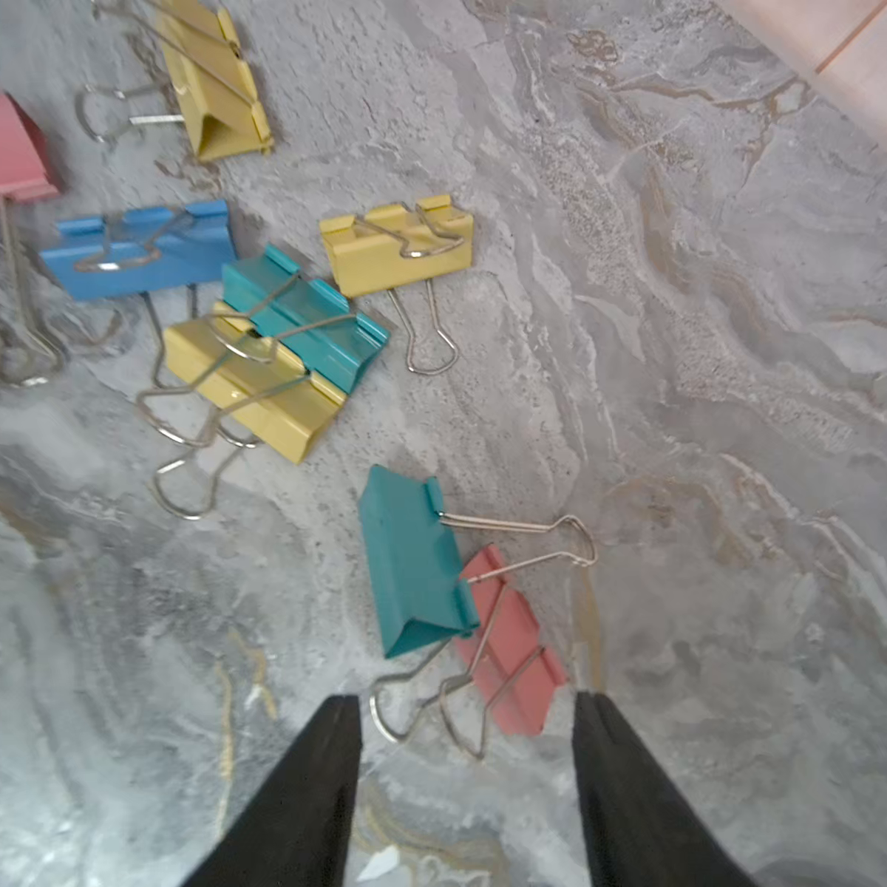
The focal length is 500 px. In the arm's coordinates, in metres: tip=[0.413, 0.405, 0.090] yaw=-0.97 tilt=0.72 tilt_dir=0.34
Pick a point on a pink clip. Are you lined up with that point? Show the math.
Pink clip: at (510, 644)
Where the gripper would land if lowered straight down: (424, 652)
Error right in the image ≈ 0.028 m
Error up in the image ≈ 0.002 m
Image right, in the arm's axes = (cos(yaw), sin(yaw)) = (cos(-0.97), sin(-0.97)) = (0.565, -0.825)
Image up, in the arm's axes = (-sin(yaw), cos(yaw)) = (0.825, 0.565)
Move = error right · image right + error up · image up = 0.028 · (0.565, -0.825) + 0.002 · (0.825, 0.565) = (0.017, -0.022) m
New position = tip + move = (0.413, 0.405) + (0.017, -0.022) = (0.430, 0.383) m
Distance to move = √(0.017² + (-0.022)²) = 0.028 m
Lined up (within 0.02 m)? 0.028 ≥ 0.02, so no
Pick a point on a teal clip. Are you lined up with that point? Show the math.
Teal clip: at (411, 561)
Where the gripper would land if lowered straight down: (424, 652)
Error right in the image ≈ -0.009 m
Error up in the image ≈ 0.028 m
Image right, in the arm's axes = (cos(yaw), sin(yaw)) = (cos(-0.97), sin(-0.97)) = (0.565, -0.825)
Image up, in the arm's axes = (-sin(yaw), cos(yaw)) = (0.825, 0.565)
Move = error right · image right + error up · image up = -0.009 · (0.565, -0.825) + 0.028 · (0.825, 0.565) = (0.018, 0.023) m
New position = tip + move = (0.413, 0.405) + (0.018, 0.023) = (0.431, 0.428) m
Distance to move = √(0.018² + 0.023²) = 0.029 m
Lined up (within 0.02 m)? 0.029 ≥ 0.02, so no
